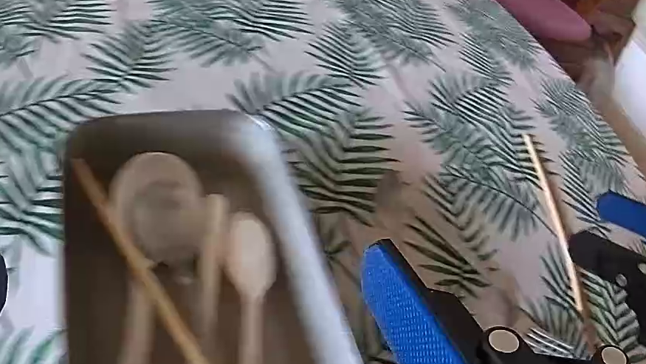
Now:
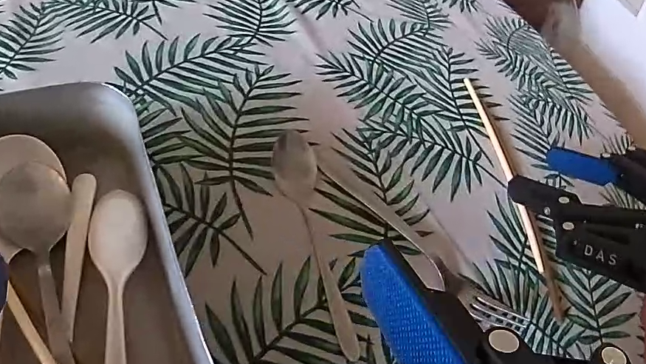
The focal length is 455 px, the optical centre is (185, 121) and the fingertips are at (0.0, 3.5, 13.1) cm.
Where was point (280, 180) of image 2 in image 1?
[380, 214]
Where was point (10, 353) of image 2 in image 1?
[155, 359]
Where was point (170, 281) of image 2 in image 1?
[303, 299]
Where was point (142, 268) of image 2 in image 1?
[274, 286]
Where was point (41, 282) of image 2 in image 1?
[186, 293]
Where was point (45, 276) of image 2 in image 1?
[188, 288]
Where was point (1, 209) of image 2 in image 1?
[140, 223]
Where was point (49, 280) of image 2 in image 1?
[192, 292]
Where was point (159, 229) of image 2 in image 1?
[300, 252]
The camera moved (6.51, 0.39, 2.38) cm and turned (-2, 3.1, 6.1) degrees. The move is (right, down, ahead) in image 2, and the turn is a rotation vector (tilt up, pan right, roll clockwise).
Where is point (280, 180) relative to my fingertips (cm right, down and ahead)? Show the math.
In image 1: (380, 214)
Lens distortion: too large to triangulate
Depth by eye ≈ 26.6 cm
Right of the camera ≈ 5.7 cm
Down from the camera ≈ 3.5 cm
From the fingertips = (right, down, depth) − fingertips = (5.7, 3.5, 26.6) − (0.0, 3.5, 13.1) = (5.7, 0.0, 13.5) cm
Between the fingers? no
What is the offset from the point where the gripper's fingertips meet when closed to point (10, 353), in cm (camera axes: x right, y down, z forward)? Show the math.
In image 1: (155, 359)
Lens distortion: too large to triangulate
Depth by eye ≈ 17.4 cm
Right of the camera ≈ -7.8 cm
Down from the camera ≈ 10.4 cm
From the fingertips = (right, down, depth) − fingertips = (-7.8, 10.4, 17.4) − (0.0, 3.5, 13.1) = (-7.8, 6.9, 4.3) cm
Between the fingers? no
